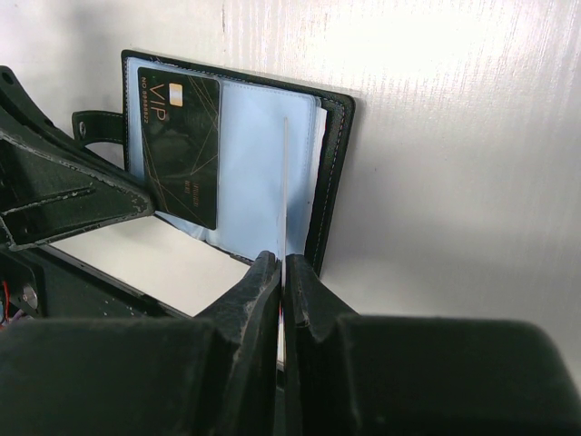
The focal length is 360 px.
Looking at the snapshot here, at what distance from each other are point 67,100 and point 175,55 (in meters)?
0.127

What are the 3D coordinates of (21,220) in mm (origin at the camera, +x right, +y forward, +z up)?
(-157, 208, -3)

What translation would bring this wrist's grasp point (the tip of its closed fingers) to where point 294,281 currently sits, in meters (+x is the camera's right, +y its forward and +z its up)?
(0.004, -0.044, -0.001)

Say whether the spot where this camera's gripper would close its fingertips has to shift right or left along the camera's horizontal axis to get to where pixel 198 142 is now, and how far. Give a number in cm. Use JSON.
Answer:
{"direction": "left", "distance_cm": 4.7}

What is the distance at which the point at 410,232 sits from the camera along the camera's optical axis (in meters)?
0.158

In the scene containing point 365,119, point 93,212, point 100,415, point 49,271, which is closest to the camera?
point 100,415

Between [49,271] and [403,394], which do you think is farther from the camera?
[49,271]

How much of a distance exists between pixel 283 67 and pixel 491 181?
0.105 m

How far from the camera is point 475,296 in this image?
0.492ft

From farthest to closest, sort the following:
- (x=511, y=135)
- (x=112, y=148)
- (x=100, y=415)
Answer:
1. (x=112, y=148)
2. (x=511, y=135)
3. (x=100, y=415)

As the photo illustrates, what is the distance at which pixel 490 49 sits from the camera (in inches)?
4.98

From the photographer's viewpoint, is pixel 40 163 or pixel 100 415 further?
pixel 40 163

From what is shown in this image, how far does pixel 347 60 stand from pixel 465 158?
0.065 metres

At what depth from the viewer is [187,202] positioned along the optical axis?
0.698 ft

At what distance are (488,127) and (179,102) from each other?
0.494 feet

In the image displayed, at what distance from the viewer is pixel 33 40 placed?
0.279 metres

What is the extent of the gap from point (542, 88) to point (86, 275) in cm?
36.0

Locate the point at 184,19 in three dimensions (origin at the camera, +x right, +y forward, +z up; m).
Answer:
(-0.057, 0.195, 0.108)

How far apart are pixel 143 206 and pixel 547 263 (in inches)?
8.19

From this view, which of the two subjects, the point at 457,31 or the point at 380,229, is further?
the point at 380,229

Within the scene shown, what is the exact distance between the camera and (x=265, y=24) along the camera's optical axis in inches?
6.70

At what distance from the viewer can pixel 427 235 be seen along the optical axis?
15.5 cm

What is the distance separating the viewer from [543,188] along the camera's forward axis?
12.8 centimetres

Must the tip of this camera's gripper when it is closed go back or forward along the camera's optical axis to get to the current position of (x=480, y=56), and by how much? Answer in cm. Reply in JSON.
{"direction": "back", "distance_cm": 2.1}

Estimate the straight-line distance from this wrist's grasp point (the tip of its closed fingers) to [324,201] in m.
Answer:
0.038

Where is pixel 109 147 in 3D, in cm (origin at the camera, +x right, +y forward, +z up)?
(-13.1, 26.0, 5.0)

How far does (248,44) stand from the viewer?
17.8cm
